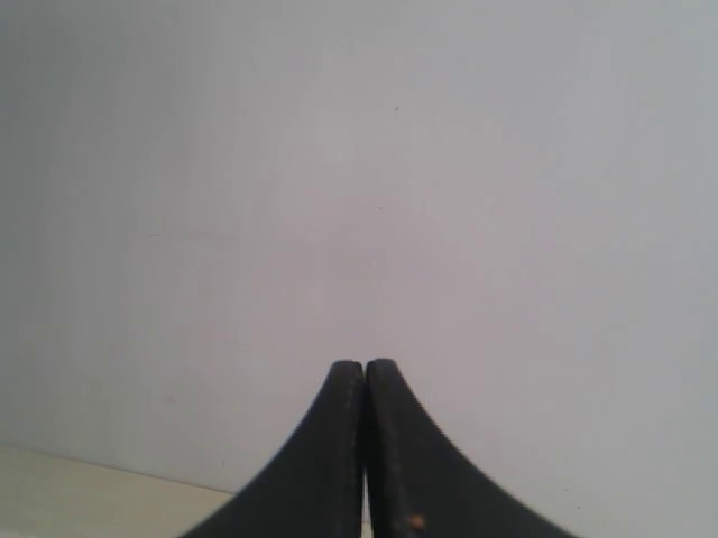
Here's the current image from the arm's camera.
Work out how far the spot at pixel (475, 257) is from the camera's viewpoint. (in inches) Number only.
23.8

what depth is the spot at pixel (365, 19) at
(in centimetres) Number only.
57.1

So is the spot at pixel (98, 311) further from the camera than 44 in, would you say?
no

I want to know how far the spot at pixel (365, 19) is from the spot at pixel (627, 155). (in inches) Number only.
11.6

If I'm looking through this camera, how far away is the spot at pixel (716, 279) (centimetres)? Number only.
54.7

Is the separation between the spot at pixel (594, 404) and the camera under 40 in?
yes

